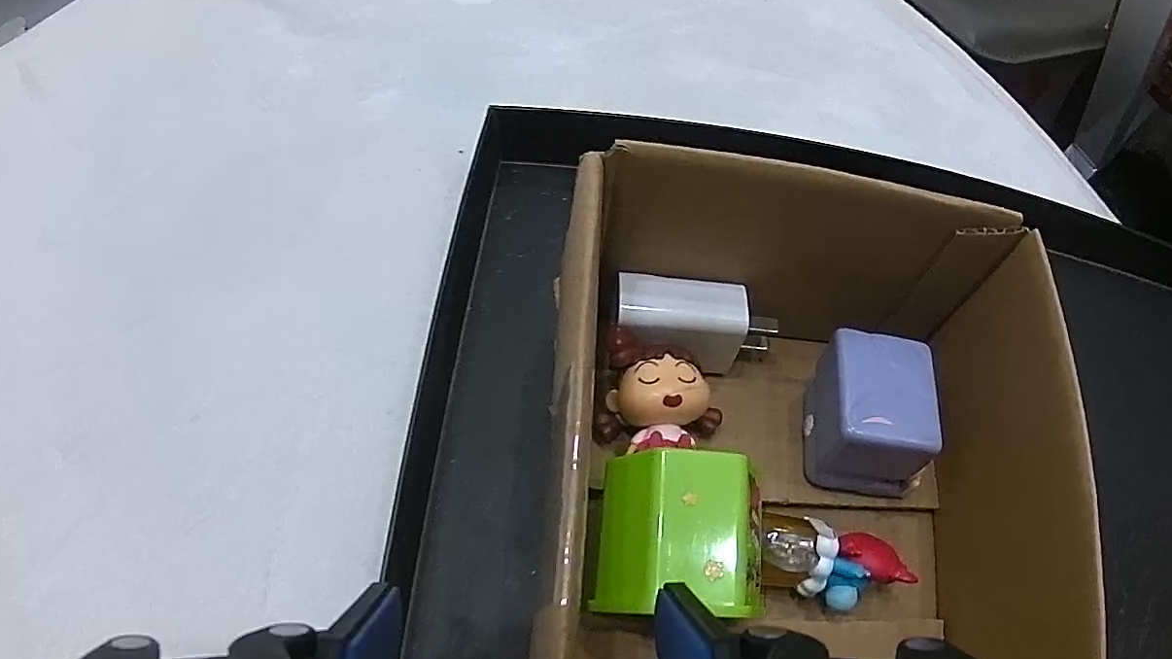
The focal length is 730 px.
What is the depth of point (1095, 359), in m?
0.274
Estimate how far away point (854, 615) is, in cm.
22.8
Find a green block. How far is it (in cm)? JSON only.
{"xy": [680, 513], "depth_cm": 19.9}
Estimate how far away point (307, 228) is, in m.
0.311
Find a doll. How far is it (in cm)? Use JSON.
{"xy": [659, 395], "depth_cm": 22.9}
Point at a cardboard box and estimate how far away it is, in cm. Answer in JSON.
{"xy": [999, 526], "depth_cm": 19.9}
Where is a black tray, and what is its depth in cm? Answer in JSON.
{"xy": [459, 548], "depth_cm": 25.2}
